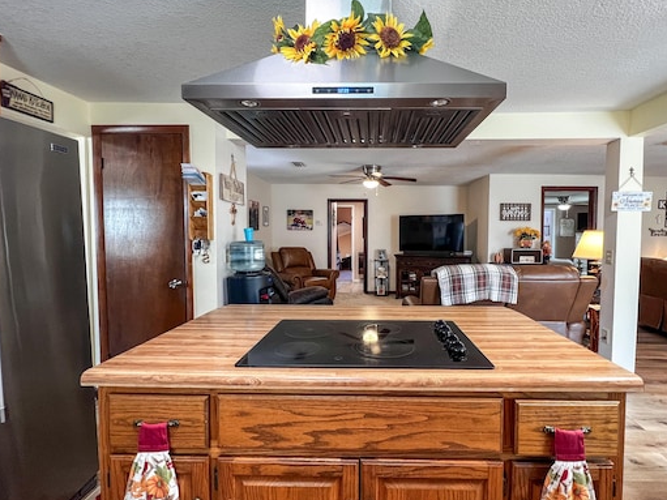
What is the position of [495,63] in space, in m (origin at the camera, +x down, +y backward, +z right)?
(-1.06, -2.07, 0.93)

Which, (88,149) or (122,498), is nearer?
(122,498)

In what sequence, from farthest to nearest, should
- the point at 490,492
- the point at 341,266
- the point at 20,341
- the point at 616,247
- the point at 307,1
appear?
the point at 341,266 → the point at 616,247 → the point at 20,341 → the point at 307,1 → the point at 490,492

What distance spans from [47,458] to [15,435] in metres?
0.22

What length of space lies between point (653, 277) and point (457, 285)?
122 inches

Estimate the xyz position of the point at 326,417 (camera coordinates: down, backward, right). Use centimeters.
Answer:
(46, -106, -1)

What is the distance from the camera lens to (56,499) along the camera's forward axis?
6.01ft

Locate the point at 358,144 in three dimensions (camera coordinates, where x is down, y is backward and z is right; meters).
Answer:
(-0.46, -1.64, 0.11)

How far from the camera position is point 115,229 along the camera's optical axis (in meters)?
3.06

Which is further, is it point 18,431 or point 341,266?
point 341,266

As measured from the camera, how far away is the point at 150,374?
3.59 ft

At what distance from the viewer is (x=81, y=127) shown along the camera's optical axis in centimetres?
300

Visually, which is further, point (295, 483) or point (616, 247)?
point (616, 247)

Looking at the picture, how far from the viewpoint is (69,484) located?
1.91m

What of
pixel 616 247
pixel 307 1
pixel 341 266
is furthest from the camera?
pixel 341 266

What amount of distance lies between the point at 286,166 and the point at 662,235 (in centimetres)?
613

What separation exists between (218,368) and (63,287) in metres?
1.20

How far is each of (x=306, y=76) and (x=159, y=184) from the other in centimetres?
226

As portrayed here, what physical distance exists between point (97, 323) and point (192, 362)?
240 centimetres

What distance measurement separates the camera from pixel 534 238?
5749mm

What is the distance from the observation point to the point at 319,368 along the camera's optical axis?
3.56ft

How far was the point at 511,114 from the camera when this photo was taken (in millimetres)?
3000

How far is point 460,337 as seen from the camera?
1366 mm
